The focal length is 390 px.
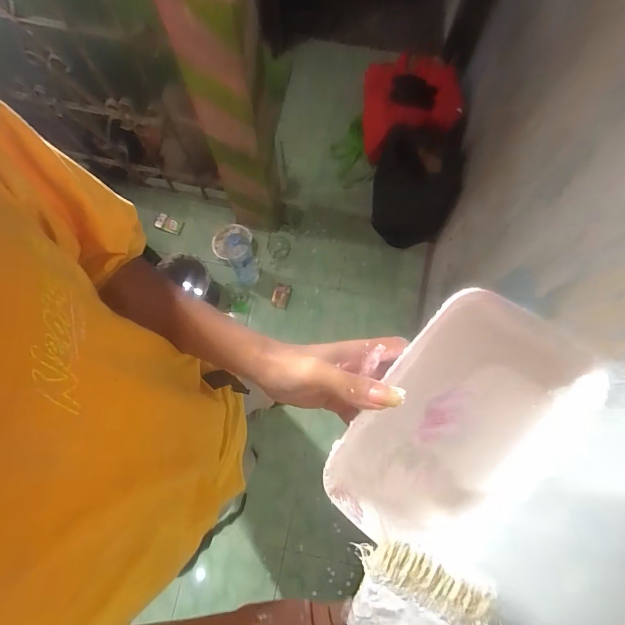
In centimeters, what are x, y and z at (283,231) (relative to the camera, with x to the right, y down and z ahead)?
(-11.2, -30.7, 147.4)

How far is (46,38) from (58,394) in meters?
1.049

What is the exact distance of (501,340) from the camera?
306 millimetres

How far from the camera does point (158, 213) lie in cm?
145.8

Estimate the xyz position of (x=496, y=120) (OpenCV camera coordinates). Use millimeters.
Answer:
(559, -585, 1209)

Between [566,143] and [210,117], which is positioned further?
[210,117]

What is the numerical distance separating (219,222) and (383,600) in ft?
4.456

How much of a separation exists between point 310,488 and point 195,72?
3.970 feet

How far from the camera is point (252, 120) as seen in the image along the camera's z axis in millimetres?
984

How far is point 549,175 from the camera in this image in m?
0.756

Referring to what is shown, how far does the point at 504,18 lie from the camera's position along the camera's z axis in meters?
1.339

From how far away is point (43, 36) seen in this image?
865 mm

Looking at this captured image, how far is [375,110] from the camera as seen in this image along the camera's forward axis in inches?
59.57

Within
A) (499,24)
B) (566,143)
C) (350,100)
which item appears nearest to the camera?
(566,143)

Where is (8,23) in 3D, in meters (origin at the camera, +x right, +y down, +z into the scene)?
(-0.665, -0.630, 0.851)

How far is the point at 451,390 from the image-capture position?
0.322 m

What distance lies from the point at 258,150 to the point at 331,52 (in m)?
0.876

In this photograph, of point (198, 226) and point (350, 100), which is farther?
point (350, 100)

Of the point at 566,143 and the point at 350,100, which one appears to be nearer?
the point at 566,143

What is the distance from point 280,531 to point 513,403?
1.122 m

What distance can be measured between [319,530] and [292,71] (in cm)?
178.3

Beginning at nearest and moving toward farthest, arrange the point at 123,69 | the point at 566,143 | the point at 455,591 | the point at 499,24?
the point at 455,591
the point at 566,143
the point at 123,69
the point at 499,24

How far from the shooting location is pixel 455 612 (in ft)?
0.781
